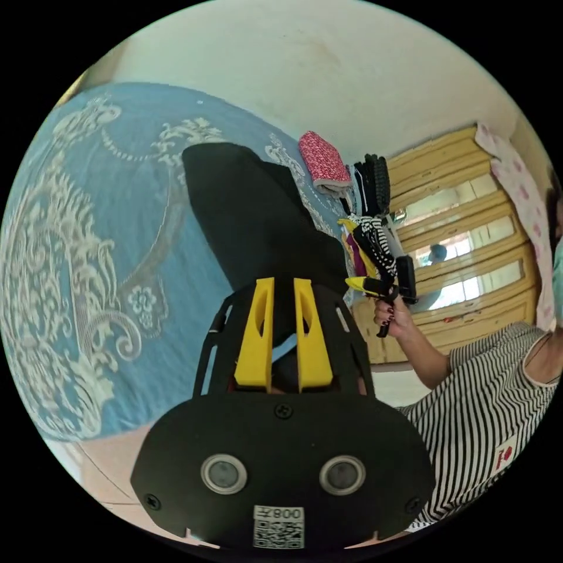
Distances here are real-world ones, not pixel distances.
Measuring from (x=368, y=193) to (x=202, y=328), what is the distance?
1356 mm

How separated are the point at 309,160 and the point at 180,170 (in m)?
0.794

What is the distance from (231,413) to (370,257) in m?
0.930

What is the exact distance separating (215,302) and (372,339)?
6.621 feet

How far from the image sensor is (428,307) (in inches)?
54.44

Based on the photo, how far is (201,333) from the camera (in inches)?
10.41

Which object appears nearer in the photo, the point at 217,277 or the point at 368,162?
the point at 217,277

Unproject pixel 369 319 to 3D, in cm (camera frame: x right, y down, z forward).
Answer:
(101.1, 38.3, 175.3)

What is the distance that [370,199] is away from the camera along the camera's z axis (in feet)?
3.428

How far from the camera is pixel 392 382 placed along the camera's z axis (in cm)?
156.5

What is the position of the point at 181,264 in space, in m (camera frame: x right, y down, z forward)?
(-0.186, -0.040, 0.266)

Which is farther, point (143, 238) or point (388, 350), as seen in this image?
point (388, 350)

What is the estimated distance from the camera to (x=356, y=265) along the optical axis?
869 mm

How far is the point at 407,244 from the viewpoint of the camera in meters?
1.402

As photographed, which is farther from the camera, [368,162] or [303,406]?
[368,162]

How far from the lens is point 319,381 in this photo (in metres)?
0.063

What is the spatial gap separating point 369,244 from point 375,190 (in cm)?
59.0

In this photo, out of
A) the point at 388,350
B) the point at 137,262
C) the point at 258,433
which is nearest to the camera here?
the point at 258,433

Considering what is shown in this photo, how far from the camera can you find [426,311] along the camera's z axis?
4.585 feet

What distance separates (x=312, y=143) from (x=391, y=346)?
84.98 inches

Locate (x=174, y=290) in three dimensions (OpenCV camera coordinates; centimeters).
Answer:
(-18.8, 0.6, 24.9)

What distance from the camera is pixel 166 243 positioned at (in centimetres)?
25.2

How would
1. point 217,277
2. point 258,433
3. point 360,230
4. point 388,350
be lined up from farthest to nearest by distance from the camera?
1. point 388,350
2. point 360,230
3. point 217,277
4. point 258,433
